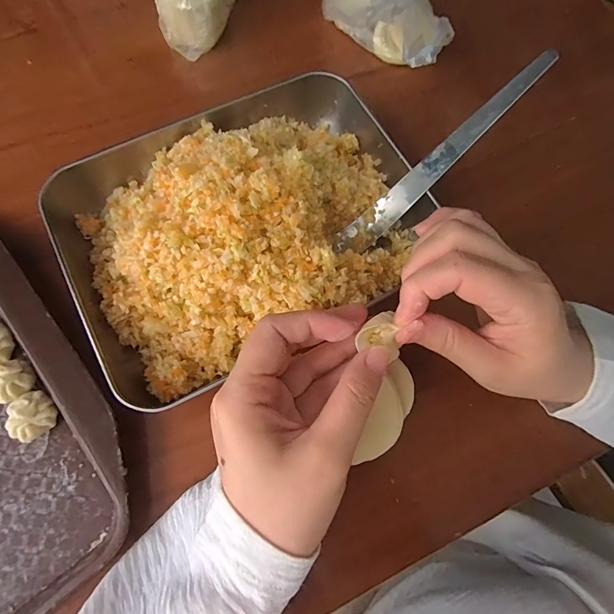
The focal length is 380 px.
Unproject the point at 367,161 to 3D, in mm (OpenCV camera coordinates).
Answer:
(51, -123, 320)

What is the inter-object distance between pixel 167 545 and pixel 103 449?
0.227ft

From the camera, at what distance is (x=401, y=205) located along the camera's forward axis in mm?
288

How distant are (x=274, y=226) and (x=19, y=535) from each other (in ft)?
0.836

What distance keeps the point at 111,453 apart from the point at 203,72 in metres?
0.380

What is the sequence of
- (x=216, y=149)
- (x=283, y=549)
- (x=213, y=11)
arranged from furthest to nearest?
(x=213, y=11) → (x=216, y=149) → (x=283, y=549)

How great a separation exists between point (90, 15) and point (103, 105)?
101 millimetres

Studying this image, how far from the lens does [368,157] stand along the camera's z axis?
0.319 metres

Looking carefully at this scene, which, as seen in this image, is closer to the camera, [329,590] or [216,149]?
[329,590]

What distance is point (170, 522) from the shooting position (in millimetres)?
228

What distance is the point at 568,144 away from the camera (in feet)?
1.236

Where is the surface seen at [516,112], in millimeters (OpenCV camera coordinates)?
(212, -197, 383)

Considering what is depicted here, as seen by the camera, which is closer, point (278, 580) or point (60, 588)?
point (278, 580)

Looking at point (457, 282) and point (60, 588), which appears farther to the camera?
point (60, 588)

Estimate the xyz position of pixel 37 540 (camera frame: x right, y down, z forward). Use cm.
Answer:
(-17.0, 14.8, 23.7)

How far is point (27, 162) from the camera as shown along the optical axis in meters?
0.335

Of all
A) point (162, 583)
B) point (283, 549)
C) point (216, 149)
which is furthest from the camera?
point (216, 149)

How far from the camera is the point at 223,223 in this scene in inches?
9.20

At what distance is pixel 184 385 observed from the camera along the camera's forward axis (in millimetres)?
253

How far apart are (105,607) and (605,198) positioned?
51.0 cm

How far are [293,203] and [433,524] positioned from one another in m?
0.239

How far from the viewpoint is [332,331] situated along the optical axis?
7.78 inches

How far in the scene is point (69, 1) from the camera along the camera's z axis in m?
0.386
